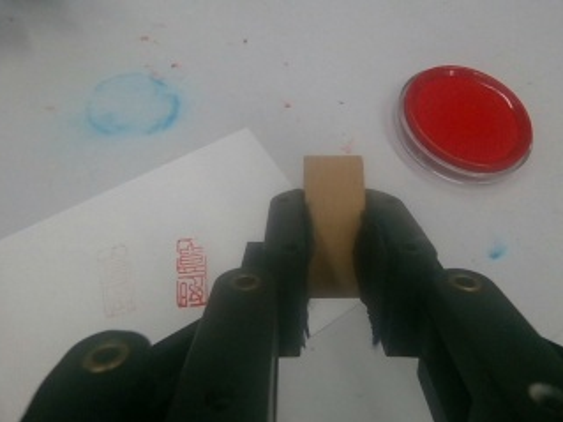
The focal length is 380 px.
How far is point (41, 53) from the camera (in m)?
0.219
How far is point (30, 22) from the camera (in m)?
0.229
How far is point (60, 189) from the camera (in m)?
0.183
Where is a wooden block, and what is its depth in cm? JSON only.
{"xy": [334, 172], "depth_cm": 11.1}
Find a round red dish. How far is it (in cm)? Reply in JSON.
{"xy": [465, 115], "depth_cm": 22.0}
